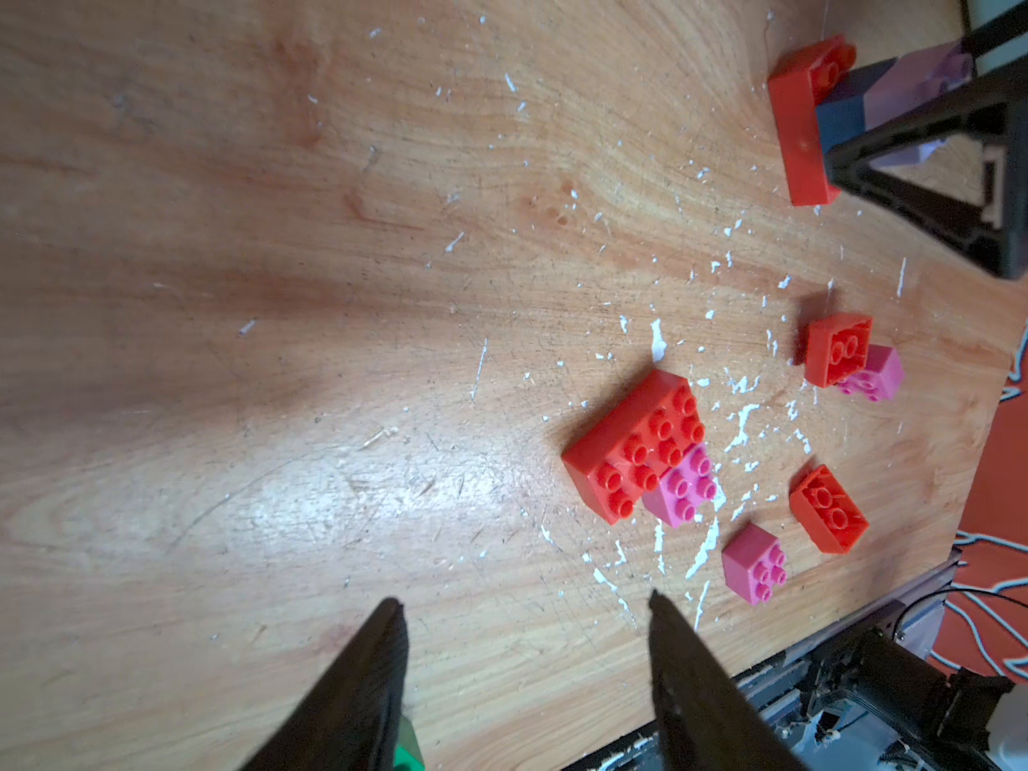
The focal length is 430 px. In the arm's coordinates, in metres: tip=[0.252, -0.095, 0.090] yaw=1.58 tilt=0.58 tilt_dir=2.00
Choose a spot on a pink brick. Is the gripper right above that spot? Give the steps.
Pink brick: pixel (755, 558)
Going straight down, the gripper lands at: (414, 477)
Offset right in the picture ≈ 0.200 m
Offset up in the picture ≈ -0.096 m
Picture right, in the arm's axes = (cos(yaw), sin(yaw)) = (cos(1.58), sin(1.58)) = (-0.009, 1.000)
Picture up, in the arm's axes = (-sin(yaw), cos(yaw)) = (-1.000, -0.009)
Move = offset right * picture right + offset up * picture up = 0.200 * (-0.009, 1.000) + (-0.096) * (-1.000, -0.009) = (0.094, 0.201) m
Goal = tip + move = (0.252, -0.095) + (0.094, 0.201) = (0.346, 0.106) m
Length of the move = sqrt(0.094^2 + 0.201^2) = 0.222 m
Lined up (within 0.02 m)? 0.222 >= 0.02, so no
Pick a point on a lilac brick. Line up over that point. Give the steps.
Lilac brick: pixel (879, 381)
Going straight down, the gripper lands at: (414, 477)
Offset right in the picture ≈ 0.285 m
Offset up in the picture ≈ 0.001 m
Picture right, in the arm's axes = (cos(yaw), sin(yaw)) = (cos(1.58), sin(1.58)) = (-0.009, 1.000)
Picture up, in the arm's axes = (-sin(yaw), cos(yaw)) = (-1.000, -0.009)
Move = offset right * picture right + offset up * picture up = 0.285 * (-0.009, 1.000) + 0.001 * (-1.000, -0.009) = (-0.004, 0.285) m
Goal = tip + move = (0.252, -0.095) + (-0.004, 0.285) = (0.248, 0.190) m
Length of the move = sqrt((-0.004)^2 + 0.285^2) = 0.285 m
Lined up before moving (within 0.02 m)? 0.285 >= 0.02, so no
